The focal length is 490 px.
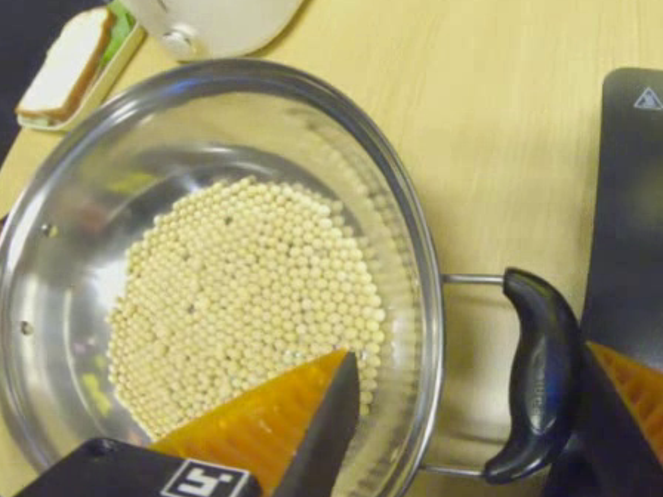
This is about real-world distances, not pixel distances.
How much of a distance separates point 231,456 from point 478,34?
30.5 centimetres

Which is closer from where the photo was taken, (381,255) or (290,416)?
(290,416)

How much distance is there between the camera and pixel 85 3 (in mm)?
408

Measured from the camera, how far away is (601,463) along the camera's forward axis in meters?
0.104

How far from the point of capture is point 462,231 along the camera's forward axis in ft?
0.781

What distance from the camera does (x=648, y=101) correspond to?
6.61 inches

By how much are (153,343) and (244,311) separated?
66mm

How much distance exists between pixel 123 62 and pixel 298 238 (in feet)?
1.016

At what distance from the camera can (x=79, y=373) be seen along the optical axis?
257 millimetres

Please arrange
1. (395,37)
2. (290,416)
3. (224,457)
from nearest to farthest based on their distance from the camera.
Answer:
(224,457)
(290,416)
(395,37)

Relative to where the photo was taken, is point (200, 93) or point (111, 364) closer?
point (200, 93)

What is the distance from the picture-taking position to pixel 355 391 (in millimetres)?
158

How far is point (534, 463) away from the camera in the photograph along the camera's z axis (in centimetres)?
12.7

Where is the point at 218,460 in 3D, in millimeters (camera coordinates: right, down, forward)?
(-30, 57, 101)

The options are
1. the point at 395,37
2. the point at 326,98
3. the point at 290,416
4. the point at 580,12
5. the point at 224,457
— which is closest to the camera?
the point at 224,457

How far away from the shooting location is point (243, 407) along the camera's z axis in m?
0.130

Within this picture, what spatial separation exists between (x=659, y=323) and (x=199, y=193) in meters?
0.239

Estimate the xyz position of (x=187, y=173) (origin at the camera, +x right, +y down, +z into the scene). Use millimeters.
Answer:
(-85, -45, 266)

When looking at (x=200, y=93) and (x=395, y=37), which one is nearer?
(x=200, y=93)

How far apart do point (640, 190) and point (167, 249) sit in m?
0.244

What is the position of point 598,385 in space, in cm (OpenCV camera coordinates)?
(7.4, 4.9, 12.1)

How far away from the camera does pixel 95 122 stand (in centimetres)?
23.9

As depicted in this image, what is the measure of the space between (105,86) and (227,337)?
0.304 meters
